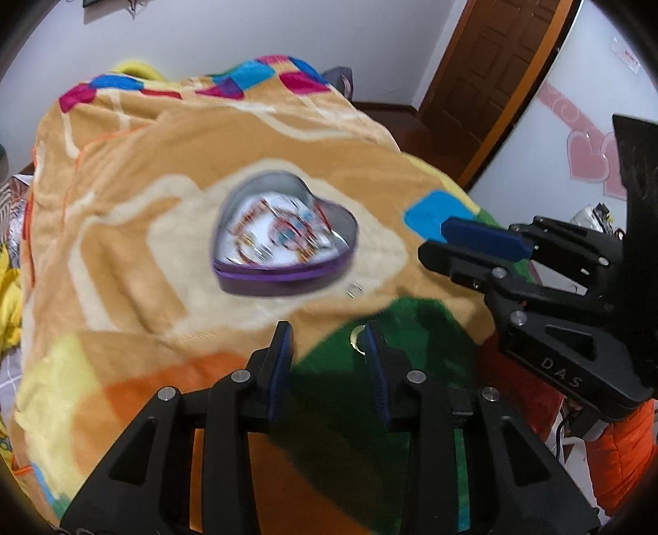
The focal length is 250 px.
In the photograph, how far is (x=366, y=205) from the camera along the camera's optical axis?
230mm

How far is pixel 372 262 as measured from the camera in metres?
0.195

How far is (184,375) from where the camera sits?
118 mm

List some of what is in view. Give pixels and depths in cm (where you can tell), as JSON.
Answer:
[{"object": "purple heart-shaped tin", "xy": [284, 239], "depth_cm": 17.3}, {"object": "small silver ring", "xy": [354, 289]}, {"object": "big fleece blanket", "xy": [136, 231], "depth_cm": 16.3}]

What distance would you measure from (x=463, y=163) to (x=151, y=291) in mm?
2036

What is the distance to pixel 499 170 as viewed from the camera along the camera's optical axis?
3.018 ft

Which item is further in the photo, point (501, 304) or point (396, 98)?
point (396, 98)

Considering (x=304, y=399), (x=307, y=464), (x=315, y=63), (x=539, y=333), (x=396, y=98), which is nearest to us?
(x=539, y=333)

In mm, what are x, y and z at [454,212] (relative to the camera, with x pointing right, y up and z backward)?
(138, 59, -253)

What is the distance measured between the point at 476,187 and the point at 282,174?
1.210 metres

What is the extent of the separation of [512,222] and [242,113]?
3.876 feet

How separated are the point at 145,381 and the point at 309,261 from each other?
12.1 cm

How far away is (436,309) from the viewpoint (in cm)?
16.7

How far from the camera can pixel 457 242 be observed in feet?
0.468

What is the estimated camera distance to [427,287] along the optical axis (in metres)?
0.183

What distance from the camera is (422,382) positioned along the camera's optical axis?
7.2 cm

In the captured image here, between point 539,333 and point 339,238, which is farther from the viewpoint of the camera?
point 339,238

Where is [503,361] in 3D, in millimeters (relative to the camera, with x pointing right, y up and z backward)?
(139, -77, -157)
